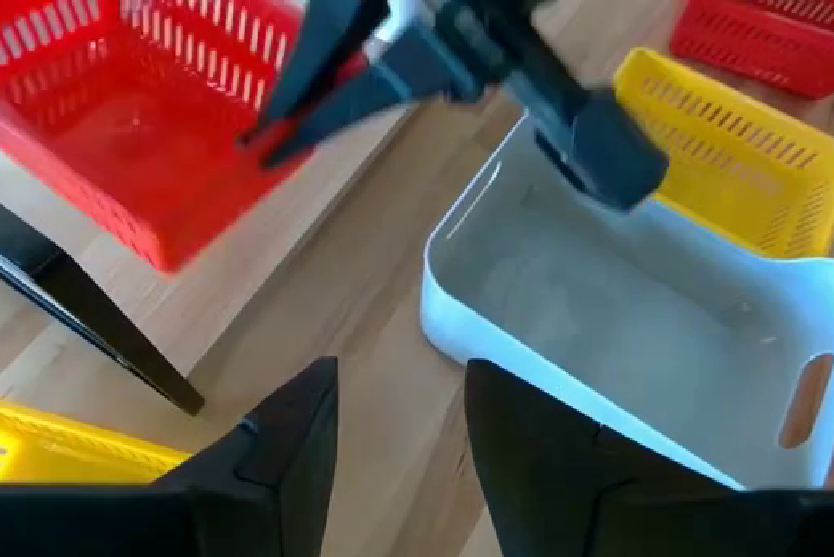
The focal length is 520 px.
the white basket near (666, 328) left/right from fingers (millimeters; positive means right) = 179
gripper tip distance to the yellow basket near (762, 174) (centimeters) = 37.8
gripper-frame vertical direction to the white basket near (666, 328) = down
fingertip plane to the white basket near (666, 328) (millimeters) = 203
